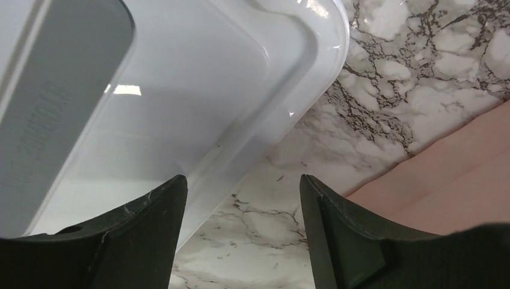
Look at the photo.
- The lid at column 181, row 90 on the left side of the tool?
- yes
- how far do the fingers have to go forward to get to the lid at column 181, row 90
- 36 mm
